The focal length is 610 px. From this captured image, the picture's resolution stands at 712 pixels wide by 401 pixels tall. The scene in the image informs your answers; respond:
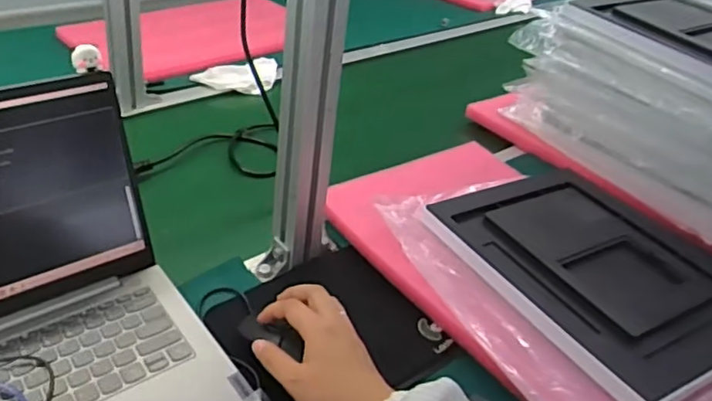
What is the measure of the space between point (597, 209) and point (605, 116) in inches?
6.95

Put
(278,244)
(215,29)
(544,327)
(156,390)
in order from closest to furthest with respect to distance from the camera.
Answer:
(156,390), (544,327), (278,244), (215,29)

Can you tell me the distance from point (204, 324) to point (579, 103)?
1.989 ft

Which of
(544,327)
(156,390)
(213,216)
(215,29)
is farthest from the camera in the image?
(215,29)

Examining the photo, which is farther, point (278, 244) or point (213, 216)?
point (213, 216)

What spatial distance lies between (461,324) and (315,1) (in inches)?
13.26

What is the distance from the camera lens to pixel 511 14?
4.878 feet

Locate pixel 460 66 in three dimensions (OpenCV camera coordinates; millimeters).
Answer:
(180, -232, 1051)

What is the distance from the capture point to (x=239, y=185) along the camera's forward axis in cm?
83.9

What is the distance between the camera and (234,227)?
0.748 metres

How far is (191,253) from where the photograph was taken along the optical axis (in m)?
0.695

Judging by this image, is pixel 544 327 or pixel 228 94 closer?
pixel 544 327

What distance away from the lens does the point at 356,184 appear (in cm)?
75.0

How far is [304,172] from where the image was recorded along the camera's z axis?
0.602 metres

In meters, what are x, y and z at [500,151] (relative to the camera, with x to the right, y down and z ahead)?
(0.222, -0.077, 0.956)

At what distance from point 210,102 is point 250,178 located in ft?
0.738

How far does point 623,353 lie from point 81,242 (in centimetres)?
51.2

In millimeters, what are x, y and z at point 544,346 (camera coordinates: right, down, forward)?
(172, 133, 586)

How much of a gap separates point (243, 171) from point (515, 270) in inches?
16.00

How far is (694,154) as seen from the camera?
760 mm

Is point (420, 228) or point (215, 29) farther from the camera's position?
point (215, 29)

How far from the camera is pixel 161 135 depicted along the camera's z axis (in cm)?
90.6

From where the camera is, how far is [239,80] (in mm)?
1057
